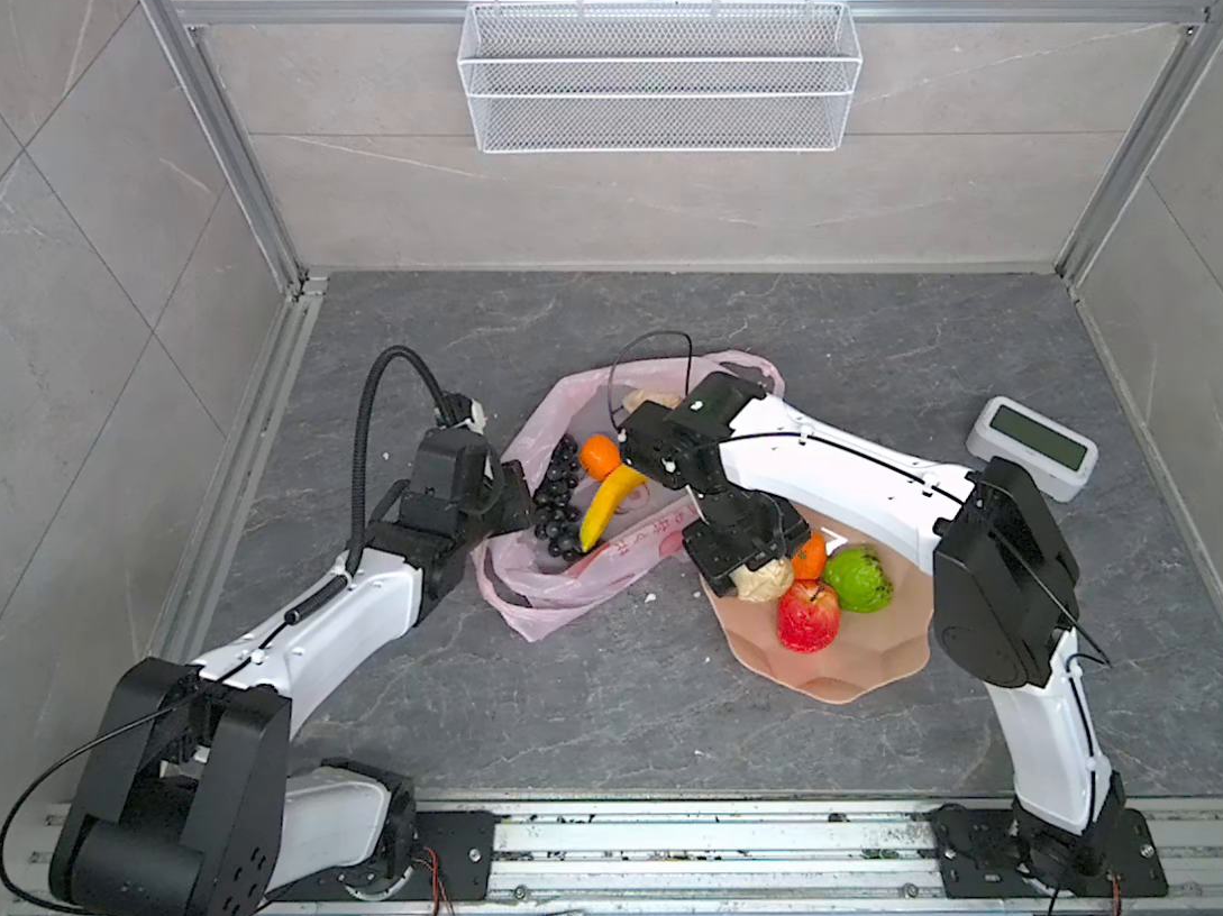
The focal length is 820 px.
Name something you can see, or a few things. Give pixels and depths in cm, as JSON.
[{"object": "white wire mesh basket", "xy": [532, 84], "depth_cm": 90.1}]
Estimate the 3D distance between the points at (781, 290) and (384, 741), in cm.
77.4
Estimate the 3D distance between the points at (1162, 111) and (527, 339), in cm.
87.8
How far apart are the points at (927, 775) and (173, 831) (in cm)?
66.4
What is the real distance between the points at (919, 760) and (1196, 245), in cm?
70.6
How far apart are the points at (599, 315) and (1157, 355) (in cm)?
76.3
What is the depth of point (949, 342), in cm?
114.9
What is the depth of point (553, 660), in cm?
86.8
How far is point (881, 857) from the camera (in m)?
0.761
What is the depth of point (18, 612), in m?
0.738
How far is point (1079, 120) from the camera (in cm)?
107.4
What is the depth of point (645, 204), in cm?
118.4
